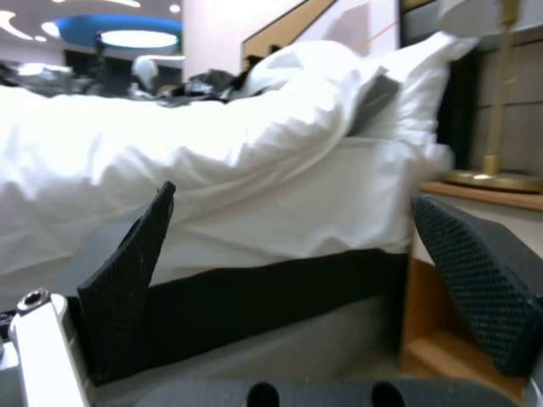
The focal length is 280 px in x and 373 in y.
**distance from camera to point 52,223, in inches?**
12.9 in

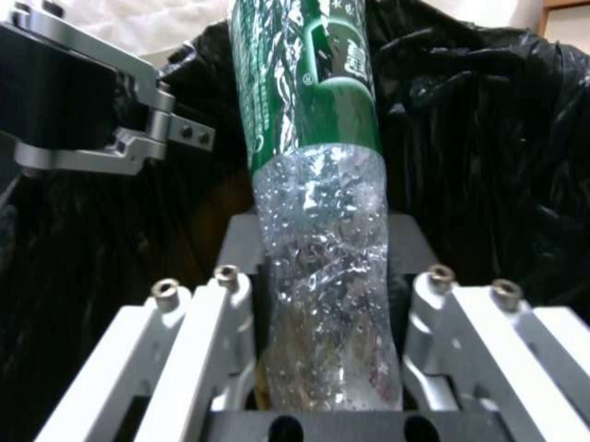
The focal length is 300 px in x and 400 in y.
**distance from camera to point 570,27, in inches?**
22.4 in

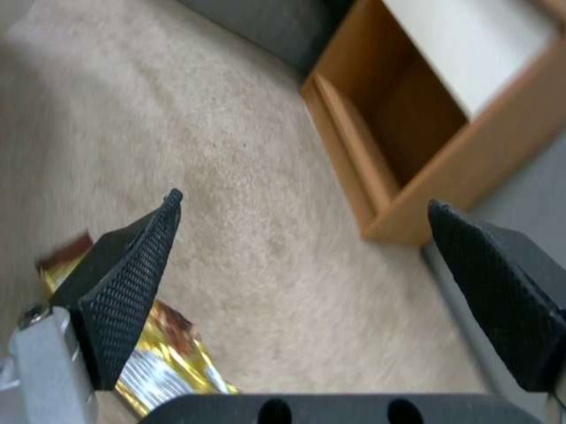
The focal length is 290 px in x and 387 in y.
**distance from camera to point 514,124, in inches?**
21.0 in

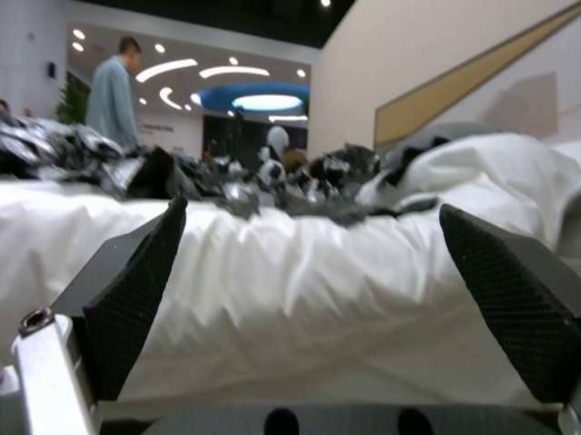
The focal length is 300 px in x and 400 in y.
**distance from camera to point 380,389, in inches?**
16.6 in

